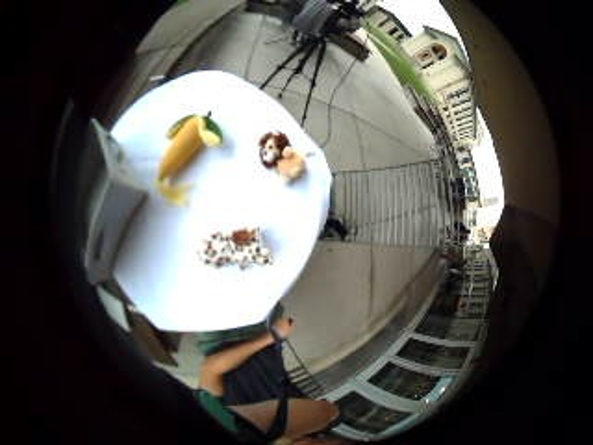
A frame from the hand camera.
[INFO] point (382, 267) z-depth: 1.80 m
[INFO] point (302, 110) z-depth: 1.41 m
[INFO] estimated 3D distance, point (382, 267) to point (302, 110): 2.37 m
[INFO] point (225, 214) vs point (378, 143) farther: point (378, 143)
